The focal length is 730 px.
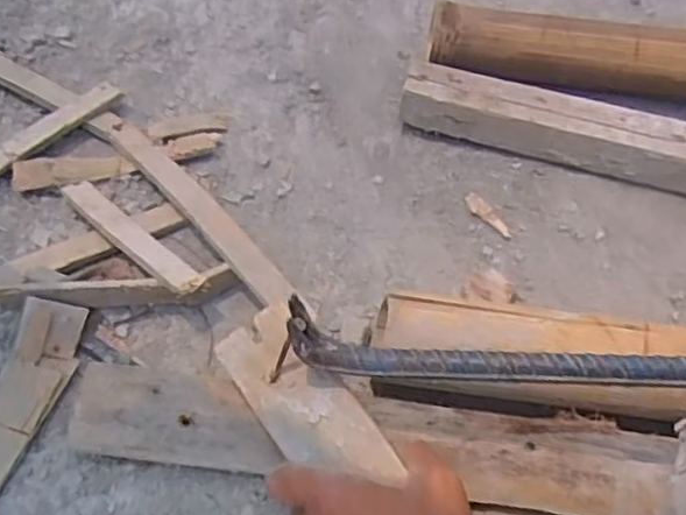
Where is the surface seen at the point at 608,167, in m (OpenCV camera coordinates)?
(0.235, -0.080, 0.648)

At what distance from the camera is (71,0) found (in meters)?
0.78

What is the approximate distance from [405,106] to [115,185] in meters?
0.26

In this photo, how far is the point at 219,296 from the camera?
57.0 cm

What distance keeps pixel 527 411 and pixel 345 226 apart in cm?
22.0

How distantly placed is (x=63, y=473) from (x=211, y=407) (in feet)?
0.36

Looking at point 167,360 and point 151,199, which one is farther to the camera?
point 151,199

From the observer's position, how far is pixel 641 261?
0.61m

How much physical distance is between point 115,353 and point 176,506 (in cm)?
12.7

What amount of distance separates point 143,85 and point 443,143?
291mm

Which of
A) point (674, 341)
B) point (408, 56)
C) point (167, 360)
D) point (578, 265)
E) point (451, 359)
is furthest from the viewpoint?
point (408, 56)

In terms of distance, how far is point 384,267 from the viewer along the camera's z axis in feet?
1.96

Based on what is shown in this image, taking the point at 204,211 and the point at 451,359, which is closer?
the point at 451,359

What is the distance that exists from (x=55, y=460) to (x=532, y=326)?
0.34 m

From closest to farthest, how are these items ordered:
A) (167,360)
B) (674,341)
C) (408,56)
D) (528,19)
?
1. (674,341)
2. (167,360)
3. (528,19)
4. (408,56)

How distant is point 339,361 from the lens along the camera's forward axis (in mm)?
440

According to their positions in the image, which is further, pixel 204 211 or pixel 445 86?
pixel 445 86

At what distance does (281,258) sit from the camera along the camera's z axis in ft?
1.96

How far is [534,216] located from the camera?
24.90 inches

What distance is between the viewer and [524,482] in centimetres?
47.8

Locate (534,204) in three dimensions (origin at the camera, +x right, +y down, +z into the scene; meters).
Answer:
(0.167, -0.046, 0.639)

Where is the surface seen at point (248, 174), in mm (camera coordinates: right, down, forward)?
(-83, -74, 647)

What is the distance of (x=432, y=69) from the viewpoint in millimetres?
668
